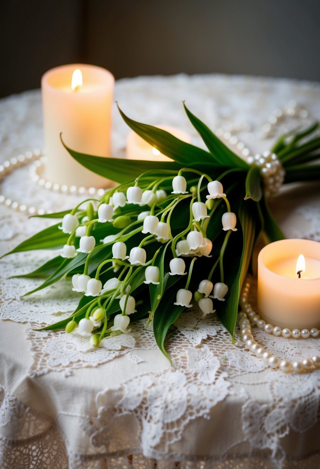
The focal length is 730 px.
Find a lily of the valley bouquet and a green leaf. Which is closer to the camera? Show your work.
Lily of the valley bouquet: at (169, 232), depth ≈ 52.3 cm
Green leaf: at (170, 144), depth ≈ 59.6 cm
Compare the depths: 52.3 < 59.6
Closer: lily of the valley bouquet
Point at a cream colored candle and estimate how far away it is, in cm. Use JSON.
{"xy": [76, 121], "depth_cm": 69.1}
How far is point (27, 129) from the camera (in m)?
0.85
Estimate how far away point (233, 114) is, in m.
0.89
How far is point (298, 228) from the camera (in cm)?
67.0
